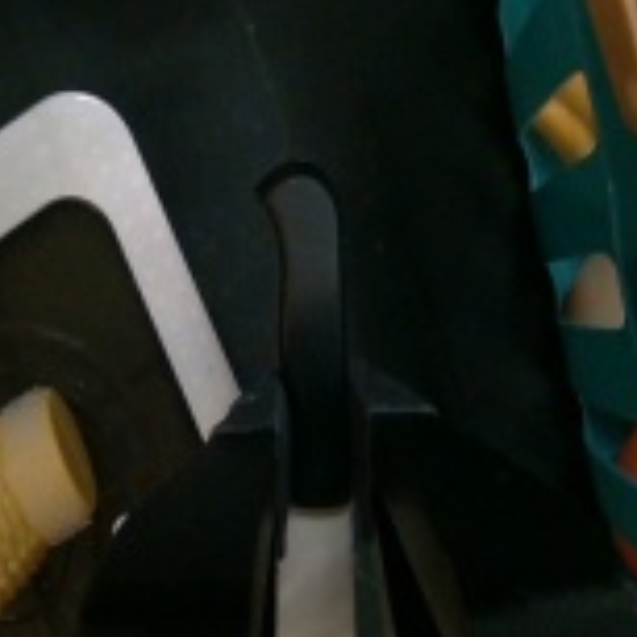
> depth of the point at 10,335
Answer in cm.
17.9 cm.
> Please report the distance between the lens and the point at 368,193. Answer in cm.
20.7 cm.
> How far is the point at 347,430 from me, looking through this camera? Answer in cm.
13.0 cm.
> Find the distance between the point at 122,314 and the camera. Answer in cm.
18.4 cm.
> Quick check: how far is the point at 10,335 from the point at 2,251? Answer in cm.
1.8 cm.
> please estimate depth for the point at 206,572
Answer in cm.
7.6 cm.
